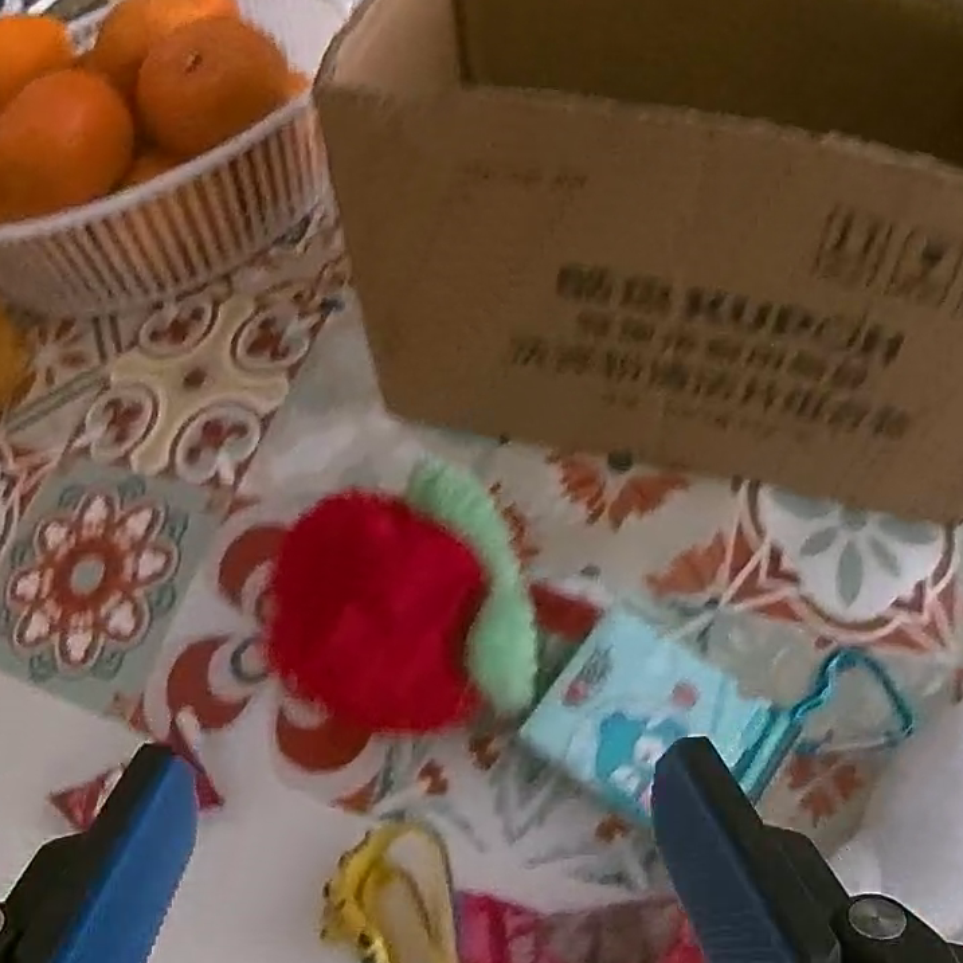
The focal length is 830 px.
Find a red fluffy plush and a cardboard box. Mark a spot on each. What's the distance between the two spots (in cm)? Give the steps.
Red fluffy plush: at (375, 591), depth ≈ 21.0 cm
Cardboard box: at (717, 204), depth ≈ 18.1 cm
Offset across the image ≈ 12.7 cm
Depth offset = 21.0 - 18.1 = 2.9 cm
Distance = √(offset across the image² + depth offset²) = √(12.7² + 2.9²) = 13.0 cm
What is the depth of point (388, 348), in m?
0.27
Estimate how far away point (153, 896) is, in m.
0.09
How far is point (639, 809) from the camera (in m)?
0.21
